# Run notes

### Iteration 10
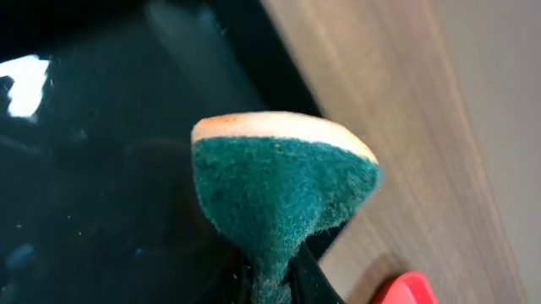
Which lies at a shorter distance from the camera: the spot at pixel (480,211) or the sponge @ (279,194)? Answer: The sponge @ (279,194).
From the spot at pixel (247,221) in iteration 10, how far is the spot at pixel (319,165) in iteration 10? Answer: Approximately 2.5 centimetres.
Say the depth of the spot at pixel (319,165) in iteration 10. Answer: Approximately 7.5 centimetres.

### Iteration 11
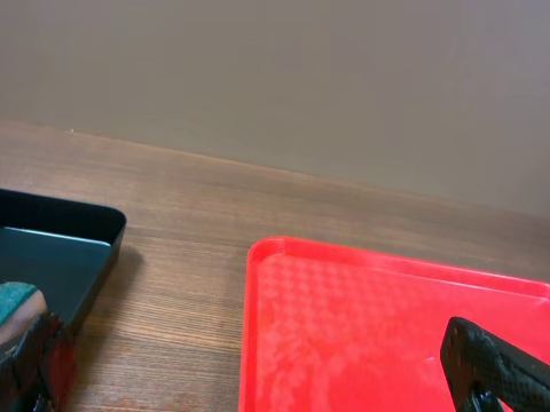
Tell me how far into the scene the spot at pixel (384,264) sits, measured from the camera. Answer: Approximately 43.3 centimetres.
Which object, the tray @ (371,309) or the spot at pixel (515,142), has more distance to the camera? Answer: The spot at pixel (515,142).
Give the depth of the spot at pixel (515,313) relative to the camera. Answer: Approximately 42.3 centimetres.
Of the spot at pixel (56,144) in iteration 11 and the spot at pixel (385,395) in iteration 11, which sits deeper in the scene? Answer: The spot at pixel (56,144) in iteration 11.
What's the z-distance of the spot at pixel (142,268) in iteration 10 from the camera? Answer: Approximately 15.0 centimetres.
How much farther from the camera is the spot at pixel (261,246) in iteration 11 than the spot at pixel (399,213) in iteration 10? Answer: 11.2 centimetres.
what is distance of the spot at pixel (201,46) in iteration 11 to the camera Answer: Approximately 52.3 centimetres.
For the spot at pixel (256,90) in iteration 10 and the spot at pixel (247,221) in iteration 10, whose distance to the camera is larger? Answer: The spot at pixel (256,90) in iteration 10.
